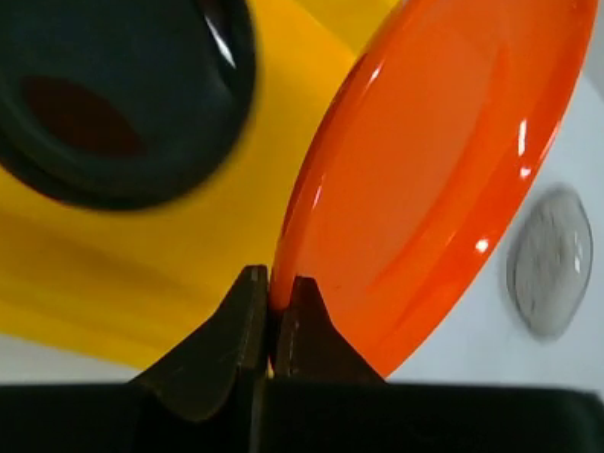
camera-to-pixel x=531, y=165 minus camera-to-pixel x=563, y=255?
-410 mm
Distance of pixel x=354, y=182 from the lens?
164 mm
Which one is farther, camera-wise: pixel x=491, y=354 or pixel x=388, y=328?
pixel x=491, y=354
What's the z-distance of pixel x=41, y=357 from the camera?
303 mm
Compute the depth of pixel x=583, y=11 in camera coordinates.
194 mm
